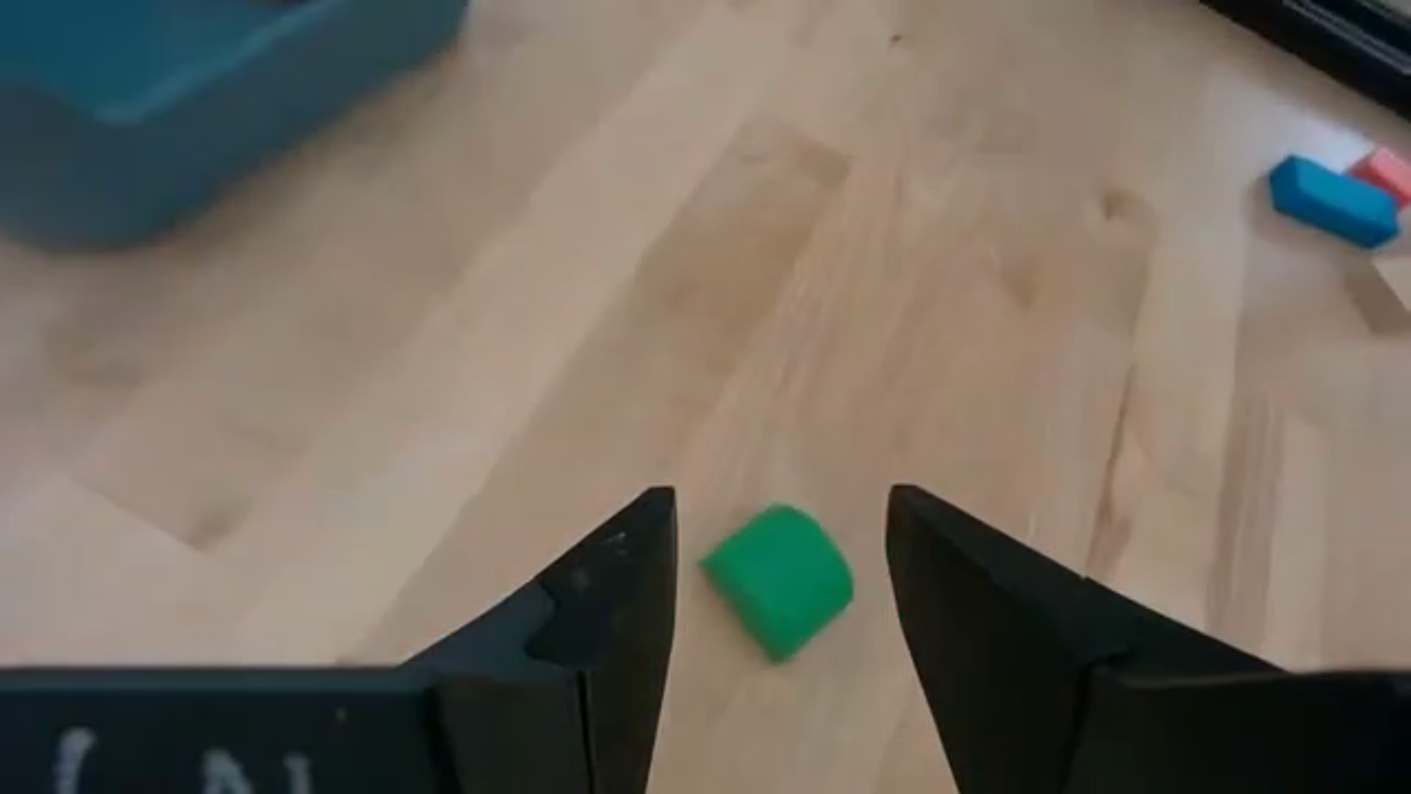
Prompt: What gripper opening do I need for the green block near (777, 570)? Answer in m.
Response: About 0.033 meters.

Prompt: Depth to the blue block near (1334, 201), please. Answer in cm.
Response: 35.3 centimeters from the camera.

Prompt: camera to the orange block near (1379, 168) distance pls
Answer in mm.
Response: It's 376 millimeters away.

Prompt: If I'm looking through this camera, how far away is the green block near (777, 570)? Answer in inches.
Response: 7.8 inches, roughly.

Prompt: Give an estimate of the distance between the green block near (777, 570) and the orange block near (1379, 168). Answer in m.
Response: Approximately 0.418 meters.

